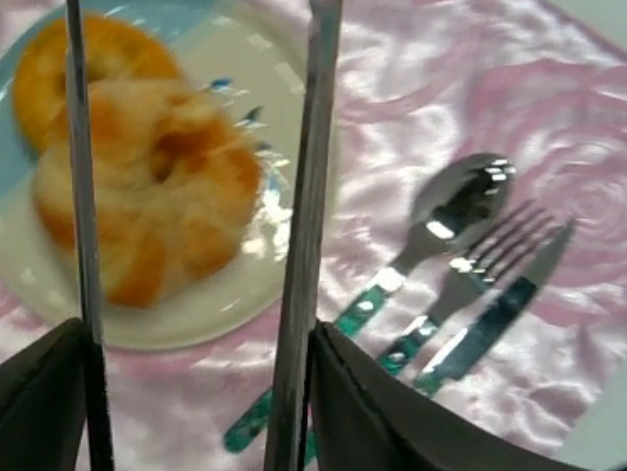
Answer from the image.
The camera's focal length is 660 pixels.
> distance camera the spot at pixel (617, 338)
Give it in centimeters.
I'd say 37.4 cm.
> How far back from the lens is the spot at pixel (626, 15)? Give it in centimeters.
I'd estimate 41.9 cm.
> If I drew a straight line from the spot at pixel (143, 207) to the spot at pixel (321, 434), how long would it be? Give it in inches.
Roughly 7.3 in.
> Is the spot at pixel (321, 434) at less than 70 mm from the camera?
no
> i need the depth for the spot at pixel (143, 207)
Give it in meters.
I'd say 0.293 m.
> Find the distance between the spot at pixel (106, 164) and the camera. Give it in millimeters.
It's 290 mm away.
